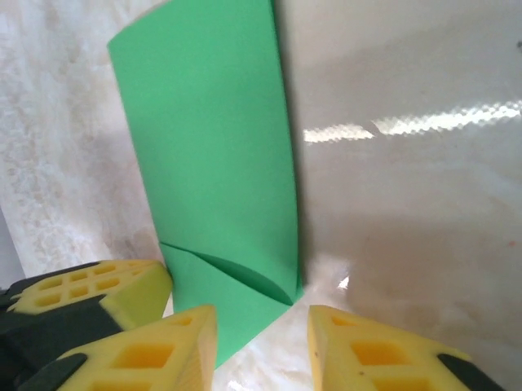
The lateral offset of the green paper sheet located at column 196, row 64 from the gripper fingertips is 0.9 inches to the left.
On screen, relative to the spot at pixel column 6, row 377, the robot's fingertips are higher.
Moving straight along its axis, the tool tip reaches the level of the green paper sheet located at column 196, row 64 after 1.9 inches.
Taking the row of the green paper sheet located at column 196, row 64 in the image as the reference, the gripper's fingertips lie below it.
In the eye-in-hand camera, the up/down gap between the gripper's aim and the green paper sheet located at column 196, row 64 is 2.6 inches up.
